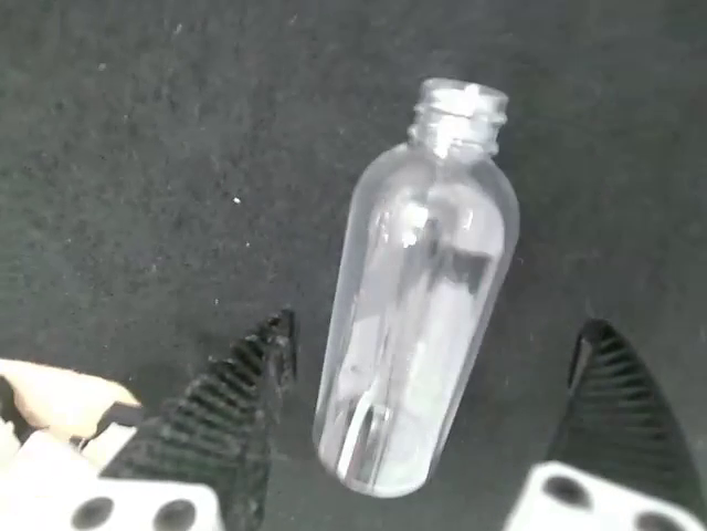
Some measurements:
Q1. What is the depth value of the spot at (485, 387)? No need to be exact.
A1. 18 cm.

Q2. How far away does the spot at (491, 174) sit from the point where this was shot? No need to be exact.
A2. 14 cm.

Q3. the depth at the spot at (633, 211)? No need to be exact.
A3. 14 cm.

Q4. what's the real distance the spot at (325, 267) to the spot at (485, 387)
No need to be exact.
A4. 7 cm.

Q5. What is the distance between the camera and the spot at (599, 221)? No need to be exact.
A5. 15 cm.

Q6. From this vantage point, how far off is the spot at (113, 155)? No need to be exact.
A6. 14 cm.

